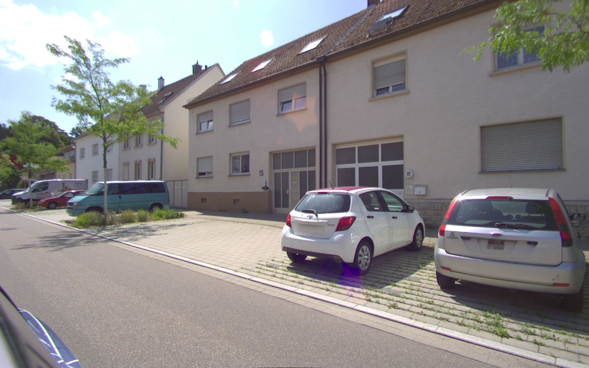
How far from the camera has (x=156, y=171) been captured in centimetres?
2392

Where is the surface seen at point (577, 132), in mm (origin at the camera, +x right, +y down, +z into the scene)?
(7810, -1329, 8319)

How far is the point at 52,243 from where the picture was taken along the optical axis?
352 inches

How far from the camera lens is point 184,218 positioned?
613 inches

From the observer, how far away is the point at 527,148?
9.12m

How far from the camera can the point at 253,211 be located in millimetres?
16388

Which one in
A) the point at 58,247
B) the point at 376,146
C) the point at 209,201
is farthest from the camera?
the point at 209,201

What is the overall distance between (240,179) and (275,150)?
121 inches

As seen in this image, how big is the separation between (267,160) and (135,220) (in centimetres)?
683

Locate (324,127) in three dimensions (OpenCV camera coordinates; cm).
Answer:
(156, -244, 1372)

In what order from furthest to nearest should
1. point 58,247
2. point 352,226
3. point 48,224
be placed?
point 48,224
point 58,247
point 352,226

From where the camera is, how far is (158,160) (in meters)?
23.7

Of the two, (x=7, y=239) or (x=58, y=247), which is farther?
(x=7, y=239)

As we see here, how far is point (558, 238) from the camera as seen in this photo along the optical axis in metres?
3.40

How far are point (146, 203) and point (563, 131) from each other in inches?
675

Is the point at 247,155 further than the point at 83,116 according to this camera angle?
Yes

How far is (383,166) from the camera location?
39.8ft

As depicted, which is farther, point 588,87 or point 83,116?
point 83,116

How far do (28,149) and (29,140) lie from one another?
2924 mm

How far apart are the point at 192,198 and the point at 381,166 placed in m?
13.1

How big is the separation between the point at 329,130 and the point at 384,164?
285cm

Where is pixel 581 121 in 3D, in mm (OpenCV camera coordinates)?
(7893, -1622, 8298)

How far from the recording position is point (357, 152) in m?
13.0
